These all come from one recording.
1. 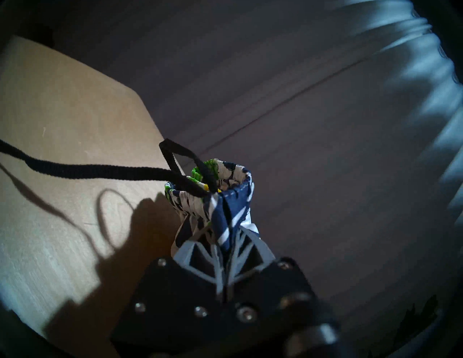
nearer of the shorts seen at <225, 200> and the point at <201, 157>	The shorts seen at <225, 200>
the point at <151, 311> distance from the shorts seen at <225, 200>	6.1 cm
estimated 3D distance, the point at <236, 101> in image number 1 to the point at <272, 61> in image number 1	25.7 cm
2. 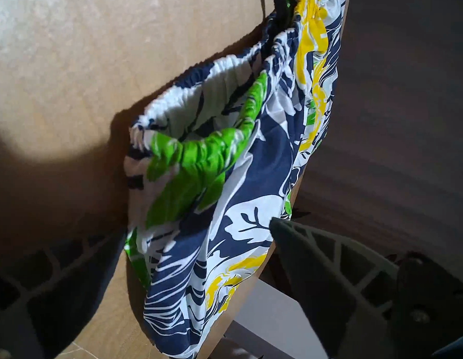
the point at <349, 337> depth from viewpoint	7.1 cm
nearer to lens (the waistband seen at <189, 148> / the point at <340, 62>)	The waistband seen at <189, 148>
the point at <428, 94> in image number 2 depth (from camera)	87.9 cm
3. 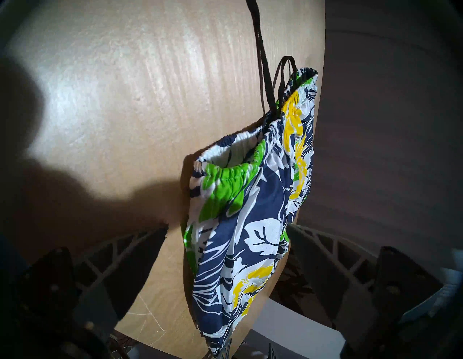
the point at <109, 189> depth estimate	8.3 cm
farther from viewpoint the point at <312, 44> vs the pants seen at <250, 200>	The point at <312, 44>
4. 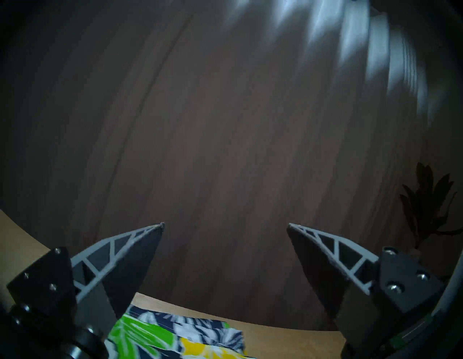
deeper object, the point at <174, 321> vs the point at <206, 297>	The point at <206, 297>
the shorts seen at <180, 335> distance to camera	24.4 cm
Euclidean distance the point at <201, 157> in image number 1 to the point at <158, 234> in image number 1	69.3 cm
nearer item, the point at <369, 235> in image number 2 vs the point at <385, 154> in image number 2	The point at <385, 154> in image number 2
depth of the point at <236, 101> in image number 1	81.4 cm
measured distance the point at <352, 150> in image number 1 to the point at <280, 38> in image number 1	64.6 cm
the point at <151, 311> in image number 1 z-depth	5.3 cm
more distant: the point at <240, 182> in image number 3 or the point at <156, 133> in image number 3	The point at <240, 182> in image number 3
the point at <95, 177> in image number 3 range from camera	7.5 cm
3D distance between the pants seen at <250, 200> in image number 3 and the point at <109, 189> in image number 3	11.6 cm
